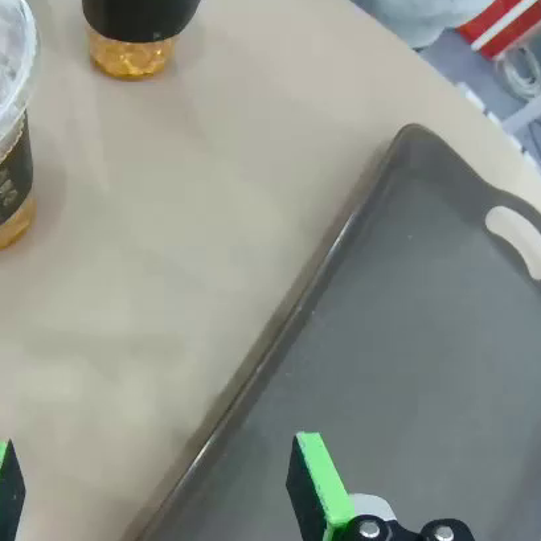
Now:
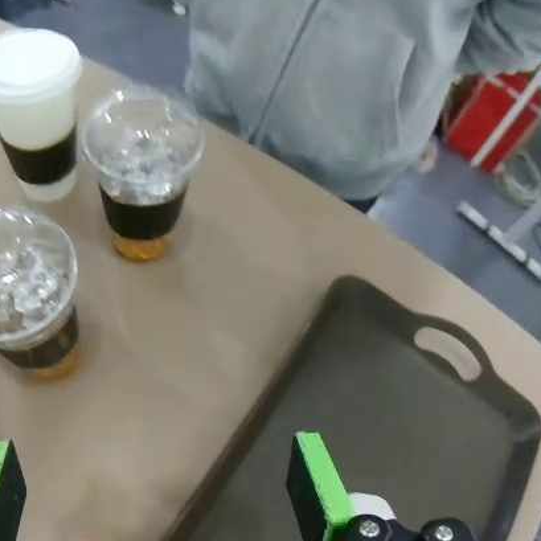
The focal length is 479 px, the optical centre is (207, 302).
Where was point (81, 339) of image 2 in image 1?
[35, 187]
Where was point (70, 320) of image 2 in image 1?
[17, 151]
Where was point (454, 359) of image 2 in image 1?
[525, 250]
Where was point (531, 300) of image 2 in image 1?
hidden
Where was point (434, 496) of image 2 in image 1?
[496, 424]
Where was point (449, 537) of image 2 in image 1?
on the gripper
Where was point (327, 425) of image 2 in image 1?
[383, 324]
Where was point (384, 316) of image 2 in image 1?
[452, 186]
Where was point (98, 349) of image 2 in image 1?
[63, 205]
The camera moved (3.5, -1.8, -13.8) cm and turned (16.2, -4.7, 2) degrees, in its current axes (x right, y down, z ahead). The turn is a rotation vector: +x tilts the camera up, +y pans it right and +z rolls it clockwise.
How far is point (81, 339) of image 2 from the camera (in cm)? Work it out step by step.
In image 1: (35, 187)
Lens distortion: too large to triangulate
Estimated depth ≈ 42.3 cm
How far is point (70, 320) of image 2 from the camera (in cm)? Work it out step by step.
In image 1: (17, 151)
Lens distortion: too large to triangulate
Estimated depth ≈ 32.1 cm
